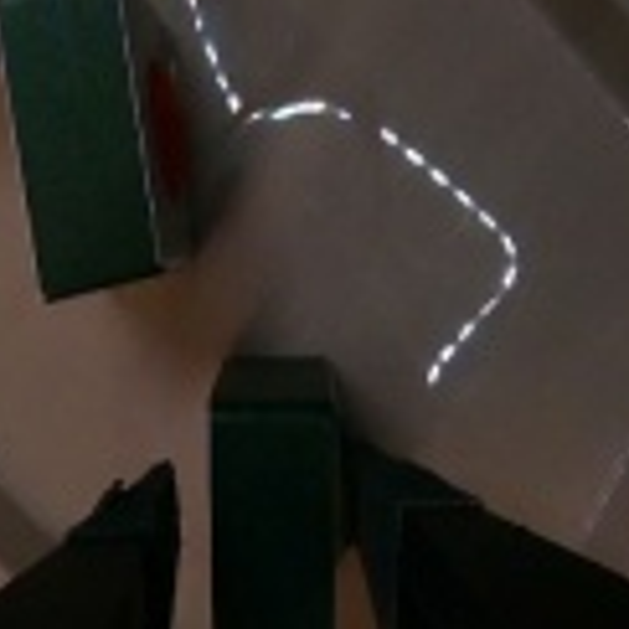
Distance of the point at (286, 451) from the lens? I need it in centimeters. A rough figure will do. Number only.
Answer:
13
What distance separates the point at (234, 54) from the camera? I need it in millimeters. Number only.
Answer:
161
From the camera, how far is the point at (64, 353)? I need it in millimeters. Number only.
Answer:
164
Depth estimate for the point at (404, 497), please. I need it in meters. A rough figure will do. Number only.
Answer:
0.12
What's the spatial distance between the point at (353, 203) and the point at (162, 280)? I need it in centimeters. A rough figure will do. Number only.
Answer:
4
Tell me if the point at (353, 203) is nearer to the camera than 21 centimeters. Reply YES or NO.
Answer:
YES.
